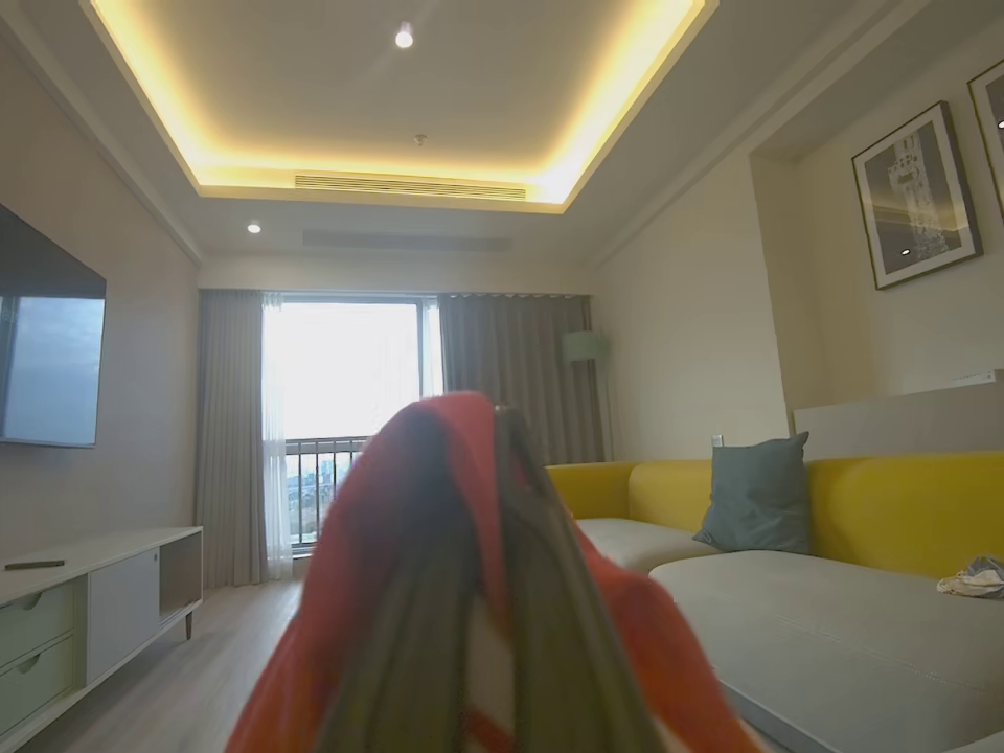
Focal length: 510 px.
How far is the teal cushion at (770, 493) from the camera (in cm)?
181.2
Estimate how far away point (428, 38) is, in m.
2.057
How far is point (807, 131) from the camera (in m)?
2.187
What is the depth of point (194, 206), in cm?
297.9
